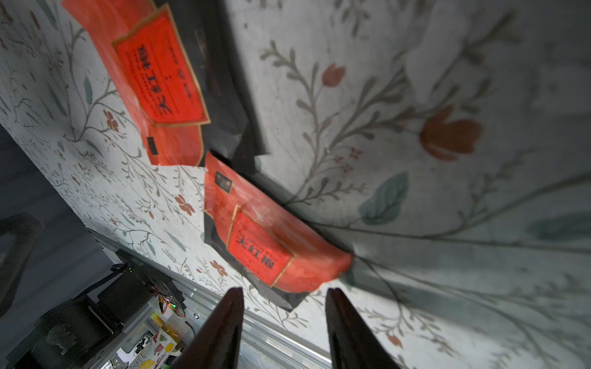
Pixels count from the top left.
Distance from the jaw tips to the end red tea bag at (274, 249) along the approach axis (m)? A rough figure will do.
That'd be 0.02 meters.
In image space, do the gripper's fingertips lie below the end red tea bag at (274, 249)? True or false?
True.
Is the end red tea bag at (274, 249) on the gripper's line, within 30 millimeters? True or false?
true
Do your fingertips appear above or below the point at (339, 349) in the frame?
The fingertips appear above the point at (339, 349) in the frame.
